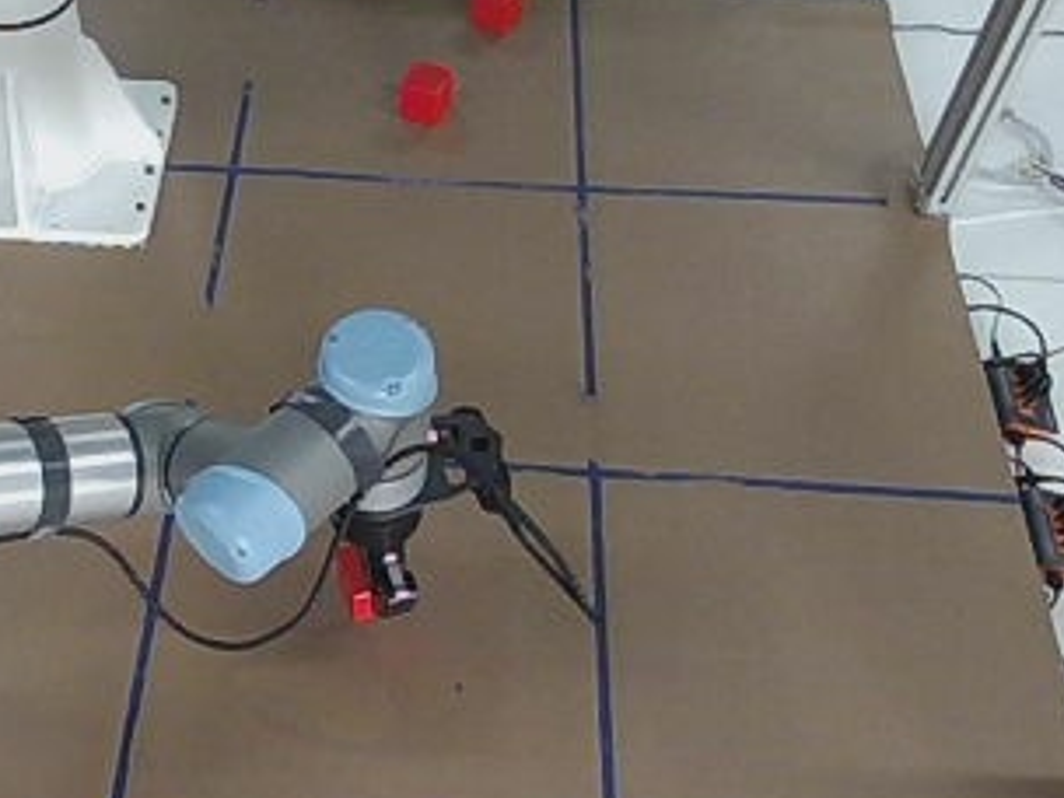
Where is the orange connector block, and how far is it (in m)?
(1020, 379), 1.387 m
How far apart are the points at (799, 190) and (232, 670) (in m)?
0.86
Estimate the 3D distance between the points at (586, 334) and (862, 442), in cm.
29.2
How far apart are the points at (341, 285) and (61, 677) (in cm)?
52.4
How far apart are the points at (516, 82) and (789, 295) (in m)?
0.44
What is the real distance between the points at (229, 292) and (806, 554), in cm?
64.0
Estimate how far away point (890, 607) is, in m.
1.15
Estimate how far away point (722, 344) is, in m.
1.33
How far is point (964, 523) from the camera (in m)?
1.20
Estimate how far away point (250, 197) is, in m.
1.45
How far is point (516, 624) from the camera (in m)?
1.15
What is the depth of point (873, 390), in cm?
129.8
